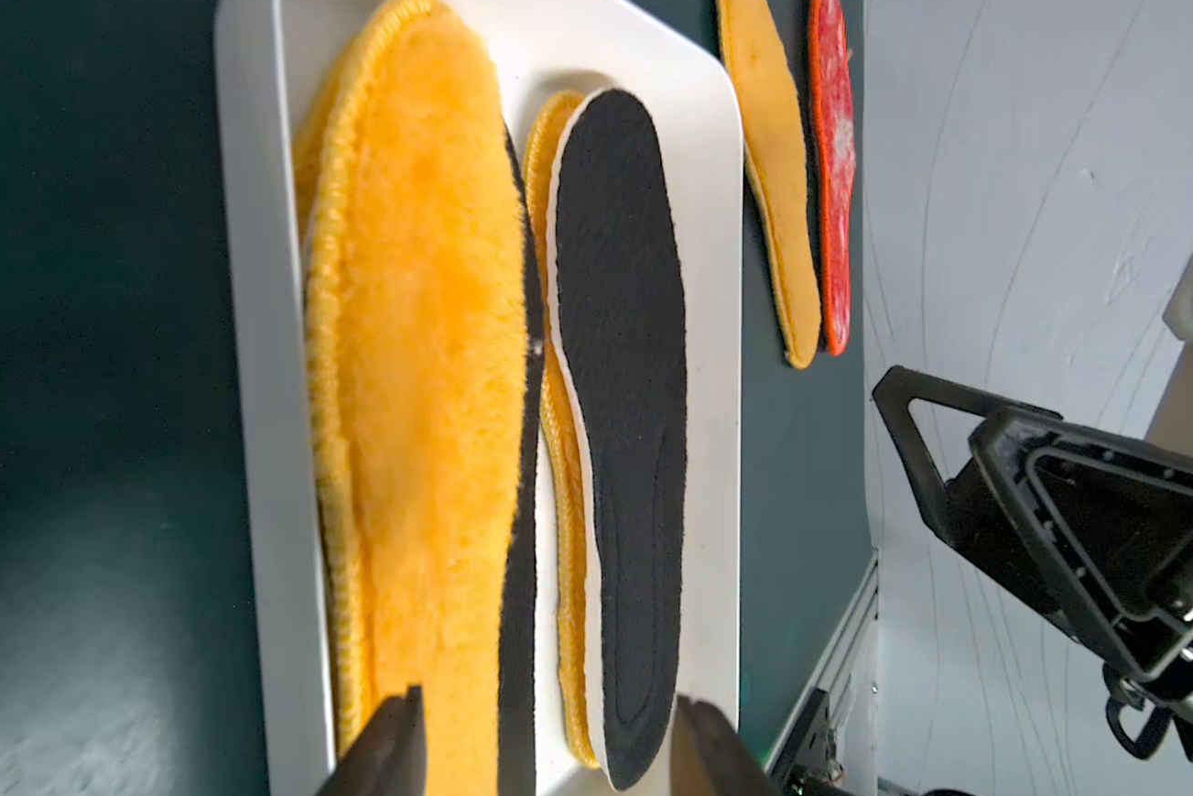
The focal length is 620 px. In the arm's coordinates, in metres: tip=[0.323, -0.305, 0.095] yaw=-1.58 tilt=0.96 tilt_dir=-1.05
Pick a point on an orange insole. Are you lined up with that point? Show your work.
Orange insole: pixel (427, 387)
Going straight down, the gripper lands at: (382, 653)
Gap right in the picture ≈ 0.012 m
Gap up in the picture ≈ 0.049 m
Picture right, in the arm's axes = (cos(yaw), sin(yaw)) = (cos(-1.58), sin(-1.58)) = (-0.009, -1.000)
Picture up, in the arm's axes = (-sin(yaw), cos(yaw)) = (1.000, -0.009)
Move = gap right · picture right + gap up · picture up = 0.012 · (-0.009, -1.000) + 0.049 · (1.000, -0.009) = (0.049, -0.012) m
Target = tip + move = (0.323, -0.305) + (0.049, -0.012) = (0.372, -0.317) m
Length of the move = √(0.049² + (-0.012)²) = 0.050 m
Lined up (within 0.02 m)? 0.050 ≥ 0.02, so no
